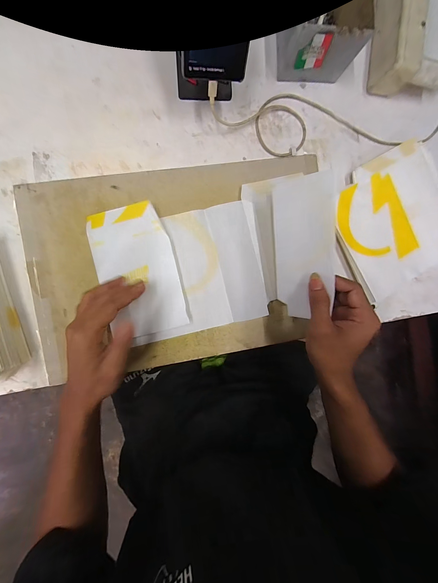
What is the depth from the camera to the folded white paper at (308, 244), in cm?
30.5
